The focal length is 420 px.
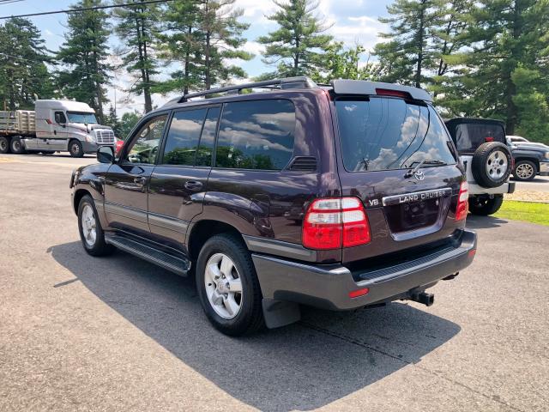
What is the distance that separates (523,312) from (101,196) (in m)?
4.72

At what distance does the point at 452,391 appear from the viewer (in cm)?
264

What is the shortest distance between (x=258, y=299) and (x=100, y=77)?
53.6m

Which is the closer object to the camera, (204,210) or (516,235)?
(204,210)

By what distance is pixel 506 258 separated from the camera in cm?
555

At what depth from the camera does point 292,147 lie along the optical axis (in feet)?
9.81

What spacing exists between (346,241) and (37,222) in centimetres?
668

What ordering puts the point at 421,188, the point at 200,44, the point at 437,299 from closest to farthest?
the point at 421,188 < the point at 437,299 < the point at 200,44

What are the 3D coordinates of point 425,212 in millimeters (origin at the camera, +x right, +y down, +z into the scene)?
(1163, 49, 3246)

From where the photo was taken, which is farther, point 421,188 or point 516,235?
point 516,235

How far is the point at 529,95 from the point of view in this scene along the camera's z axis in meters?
28.4

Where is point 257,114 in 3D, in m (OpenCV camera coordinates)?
(-0.13, -0.72, 3.35)

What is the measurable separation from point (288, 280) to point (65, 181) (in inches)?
491

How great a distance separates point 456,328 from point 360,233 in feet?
4.82

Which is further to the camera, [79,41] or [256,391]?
[79,41]

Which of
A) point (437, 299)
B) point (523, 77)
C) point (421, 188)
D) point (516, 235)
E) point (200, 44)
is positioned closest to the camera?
point (421, 188)

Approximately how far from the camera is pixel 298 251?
2.79m

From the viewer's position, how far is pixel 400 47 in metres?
37.7

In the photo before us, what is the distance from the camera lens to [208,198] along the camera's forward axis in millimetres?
3455

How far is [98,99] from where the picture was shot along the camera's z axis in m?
51.8

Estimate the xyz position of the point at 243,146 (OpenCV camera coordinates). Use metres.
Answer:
(-0.25, -0.48, 3.39)

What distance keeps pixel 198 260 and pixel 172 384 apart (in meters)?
1.14

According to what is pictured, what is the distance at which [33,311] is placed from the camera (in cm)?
381
